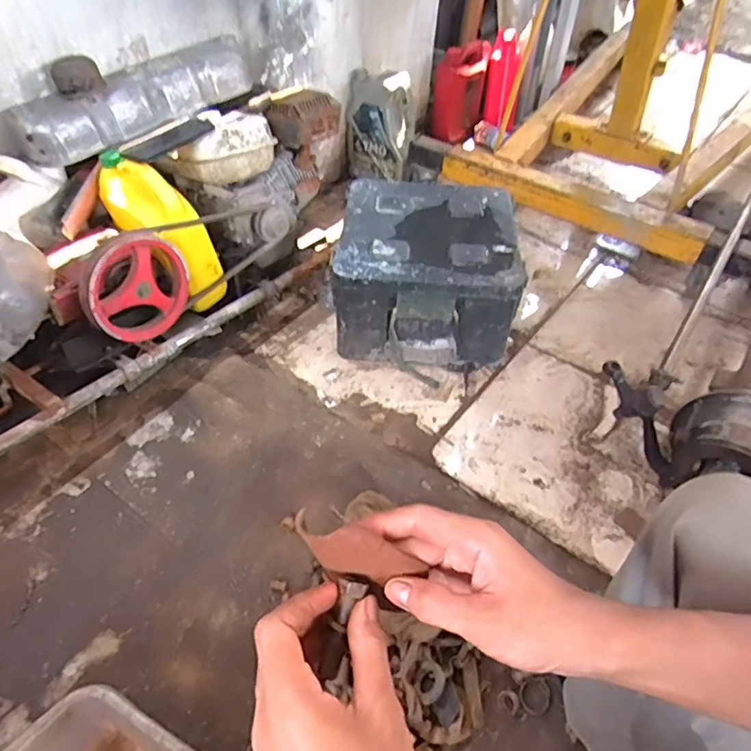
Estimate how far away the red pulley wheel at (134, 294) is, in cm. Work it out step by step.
Edges: (134, 231), (134, 344)
True size: about 19.9 cm
Apparent size = 344 - 231 = 113 px
Focal length: about 540 px
Distance from the camera = focal length * true size / apparent size = 540 * 19.9 / 113 = 95.1 cm
